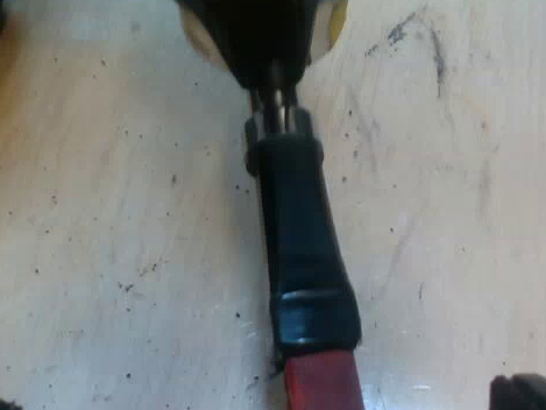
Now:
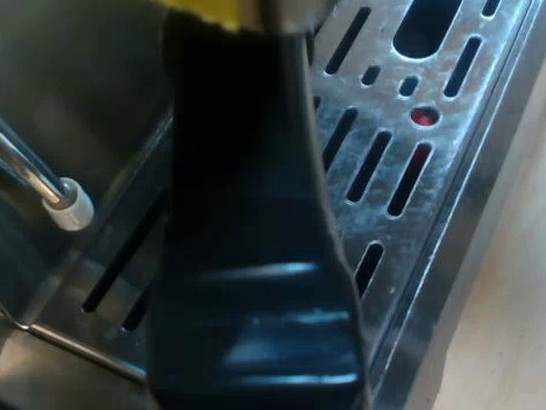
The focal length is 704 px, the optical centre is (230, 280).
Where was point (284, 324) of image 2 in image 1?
moved
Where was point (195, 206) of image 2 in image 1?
moved
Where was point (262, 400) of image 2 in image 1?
moved
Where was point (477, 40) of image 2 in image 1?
out of view
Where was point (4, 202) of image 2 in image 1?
out of view
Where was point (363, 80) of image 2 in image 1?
out of view
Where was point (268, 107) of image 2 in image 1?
moved
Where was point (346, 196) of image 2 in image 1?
out of view
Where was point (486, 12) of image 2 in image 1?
out of view
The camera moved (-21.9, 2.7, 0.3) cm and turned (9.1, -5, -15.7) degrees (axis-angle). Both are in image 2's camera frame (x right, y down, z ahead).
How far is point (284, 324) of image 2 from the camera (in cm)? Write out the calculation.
Same point in image 1: it moved, so can't triangulate
Depth ≈ 8.8 cm
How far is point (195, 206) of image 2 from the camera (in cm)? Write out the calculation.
Same point in image 1: it moved, so can't triangulate
Depth ≈ 9.6 cm
